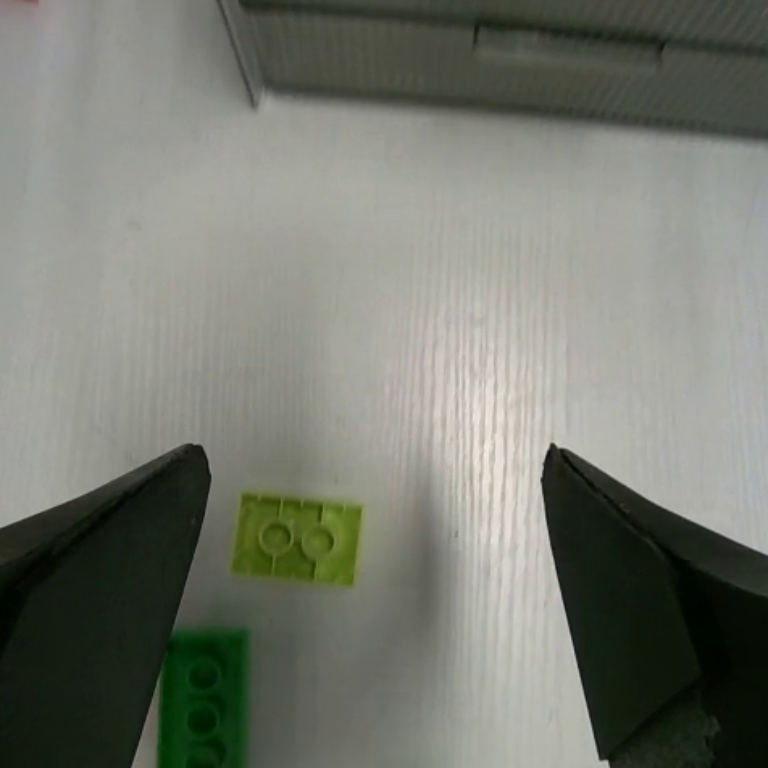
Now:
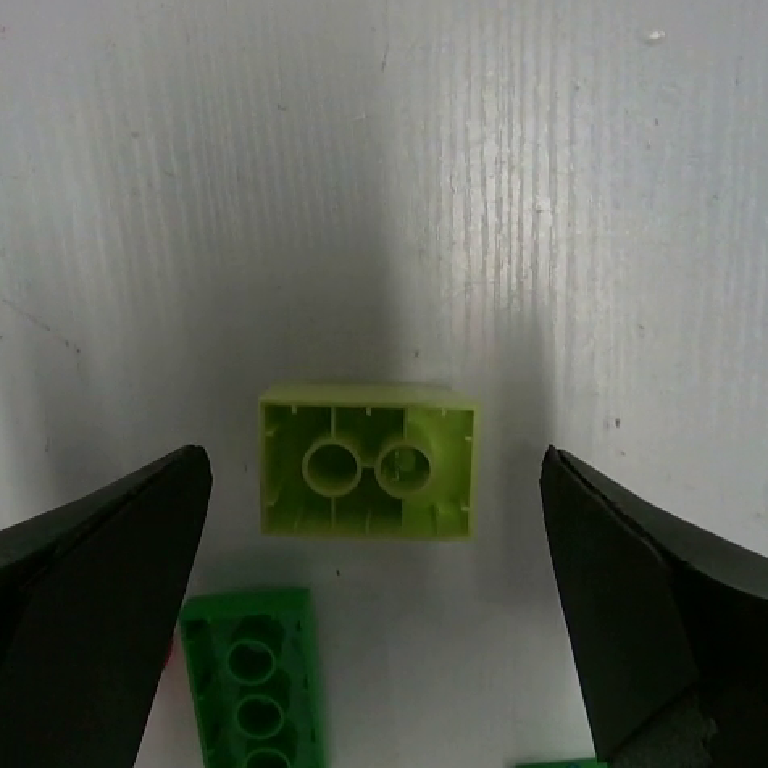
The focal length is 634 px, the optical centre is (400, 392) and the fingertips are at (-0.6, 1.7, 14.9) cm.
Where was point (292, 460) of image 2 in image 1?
[253, 531]
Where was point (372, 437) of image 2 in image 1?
[302, 522]
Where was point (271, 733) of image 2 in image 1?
[209, 735]
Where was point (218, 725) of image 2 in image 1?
[172, 726]
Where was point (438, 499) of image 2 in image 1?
[336, 562]
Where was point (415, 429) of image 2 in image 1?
[327, 519]
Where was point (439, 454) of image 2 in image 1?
[340, 535]
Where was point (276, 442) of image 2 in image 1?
[245, 518]
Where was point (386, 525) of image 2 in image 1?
[304, 576]
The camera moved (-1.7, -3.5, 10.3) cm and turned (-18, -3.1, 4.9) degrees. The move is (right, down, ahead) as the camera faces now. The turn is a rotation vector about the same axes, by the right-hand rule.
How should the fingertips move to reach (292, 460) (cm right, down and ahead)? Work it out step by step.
Match in image 1: (253, 531)
Lens distortion: small
With the camera's turn undone = (253, 531) rotated by (18, 3.1, -4.9) degrees = (295, 339)
Shift in y = 339 - 460 = -121 px
Pixels from centre = 339 - 392 = -53 px
Depth = (focal length * move down - pixels from centre * move ahead) / shift = (634 * (-3.5) - (-53) * 10.3) / (-121) = (-2219 - (-545.9)) / (-121) = -1673.1 / (-121) = 13.8 cm
Right of the camera = (x - centre x) * depth / focal length = (292 - 400) * 13.8 / 634 = -2.4 cm
Down from the camera = (y - centre y) * depth / focal length = (460 - 392) * 13.8 / 634 = 1.5 cm
Offset = (right, down, depth) - fingertips = (-2.4, 1.5, 13.8) - (-0.6, 1.7, 14.9) = (-1.8, -0.2, -1.1) cm
Would the fingertips close on that exact spot? yes
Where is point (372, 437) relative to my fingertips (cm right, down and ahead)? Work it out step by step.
Match in image 1: (302, 522)
Lens distortion: small
With the camera's turn undone = (302, 522) rotated by (18, 3.1, -4.9) degrees = (341, 327)
Shift in y = 327 - 437 = -110 px
Pixels from centre = 327 - 392 = -65 px
Depth = (focal length * move down - pixels from centre * move ahead) / shift = (634 * (-3.5) - (-65) * 10.3) / (-110) = (-2219 - (-669.5)) / (-110) = -1549.5 / (-110) = 14.1 cm
Right of the camera = (x - centre x) * depth / focal length = (372 - 400) * 14.1 / 634 = -0.6 cm
Down from the camera = (y - centre y) * depth / focal length = (437 - 392) * 14.1 / 634 = 1.0 cm
Offset = (right, down, depth) - fingertips = (-0.6, 1.0, 14.1) - (-0.6, 1.7, 14.9) = (0.0, -0.7, -0.8) cm
Would the fingertips close on that exact spot? maybe
